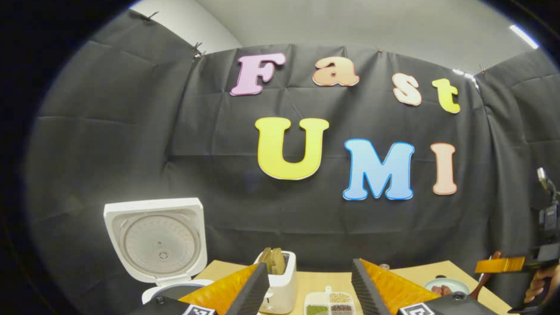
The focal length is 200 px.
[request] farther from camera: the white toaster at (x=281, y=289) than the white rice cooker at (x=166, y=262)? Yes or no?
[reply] yes
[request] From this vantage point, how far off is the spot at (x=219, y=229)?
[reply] 35.4 inches
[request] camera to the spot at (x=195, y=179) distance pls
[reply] 37.0 inches
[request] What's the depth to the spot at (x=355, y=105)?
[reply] 35.4 inches
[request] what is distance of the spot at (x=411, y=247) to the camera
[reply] 28.1 inches
